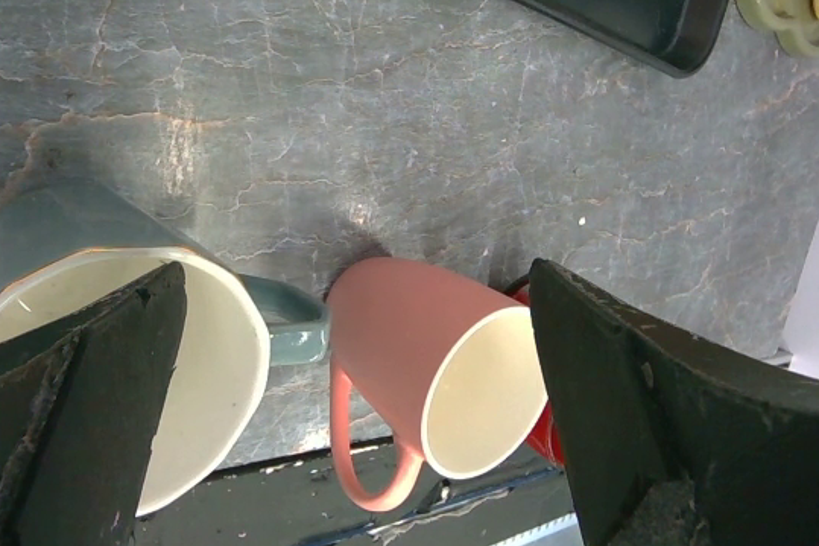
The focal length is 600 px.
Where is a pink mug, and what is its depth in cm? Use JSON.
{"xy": [438, 355], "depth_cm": 24.2}
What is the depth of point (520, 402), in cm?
28.9
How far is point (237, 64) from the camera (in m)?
0.268
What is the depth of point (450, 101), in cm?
34.2
